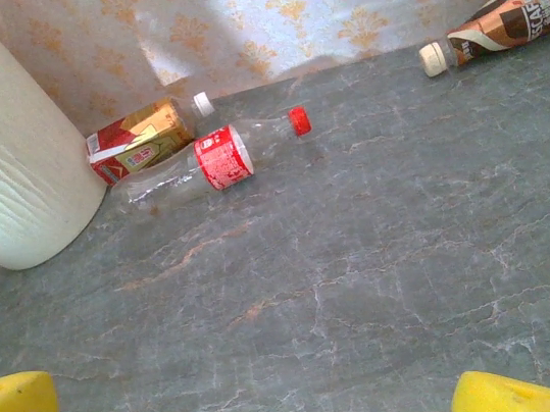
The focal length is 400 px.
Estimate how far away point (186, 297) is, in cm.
41.5
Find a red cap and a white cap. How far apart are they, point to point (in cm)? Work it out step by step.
Red cap: at (300, 120), depth: about 42.9 cm
White cap: at (431, 55), depth: about 41.8 cm
Gap across the image: about 15.2 cm
Depth gap = 42.9 - 41.8 = 1.1 cm
Total distance = sqrt(gap across the image^2 + depth gap^2) = sqrt(15.2^2 + 1.1^2) = 15.2 cm
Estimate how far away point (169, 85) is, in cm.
60.6
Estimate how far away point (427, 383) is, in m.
0.282
